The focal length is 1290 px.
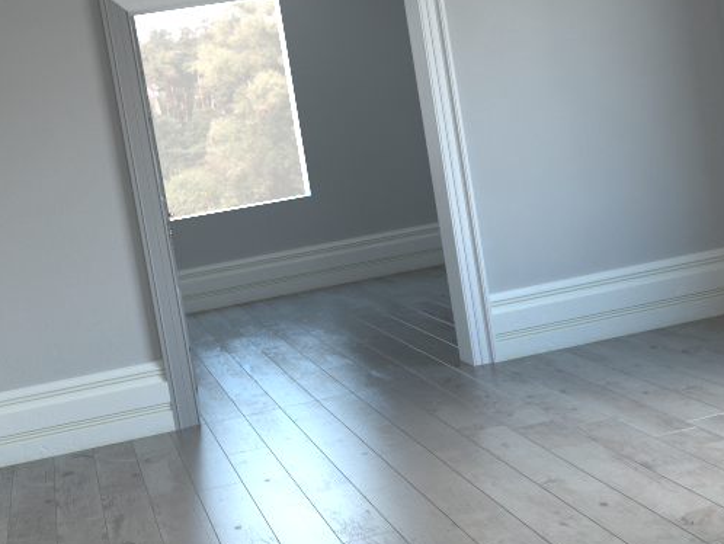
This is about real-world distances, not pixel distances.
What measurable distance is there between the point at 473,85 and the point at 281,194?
6.43 meters

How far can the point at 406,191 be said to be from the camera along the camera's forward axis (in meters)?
10.8

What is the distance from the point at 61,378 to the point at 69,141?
116cm

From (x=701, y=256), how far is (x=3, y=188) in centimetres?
369

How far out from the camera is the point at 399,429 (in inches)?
226

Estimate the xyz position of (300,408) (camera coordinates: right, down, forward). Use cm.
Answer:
(-31, 68, 647)

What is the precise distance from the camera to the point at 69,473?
5900 millimetres

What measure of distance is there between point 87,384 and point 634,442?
2.73 metres

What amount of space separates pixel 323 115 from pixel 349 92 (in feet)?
0.96

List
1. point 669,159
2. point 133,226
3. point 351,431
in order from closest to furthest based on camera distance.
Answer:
point 351,431 < point 133,226 < point 669,159

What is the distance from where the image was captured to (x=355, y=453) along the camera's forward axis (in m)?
5.48

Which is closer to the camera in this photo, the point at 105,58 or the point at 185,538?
the point at 185,538

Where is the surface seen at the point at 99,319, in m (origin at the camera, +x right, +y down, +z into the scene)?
(-1.29, 0.23, 6.32)

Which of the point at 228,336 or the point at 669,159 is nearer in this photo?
the point at 669,159

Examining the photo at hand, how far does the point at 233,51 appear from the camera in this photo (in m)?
12.7

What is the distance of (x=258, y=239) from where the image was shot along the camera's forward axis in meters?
10.6

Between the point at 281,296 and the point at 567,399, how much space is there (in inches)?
198

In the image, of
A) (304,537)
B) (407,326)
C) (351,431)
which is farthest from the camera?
(407,326)

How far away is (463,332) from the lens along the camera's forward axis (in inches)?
270

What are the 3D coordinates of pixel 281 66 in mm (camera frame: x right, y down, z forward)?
(-809, -2061, 12833)

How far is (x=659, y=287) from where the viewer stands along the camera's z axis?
275 inches

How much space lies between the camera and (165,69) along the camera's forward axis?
12.6 meters

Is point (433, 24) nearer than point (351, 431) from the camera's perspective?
No
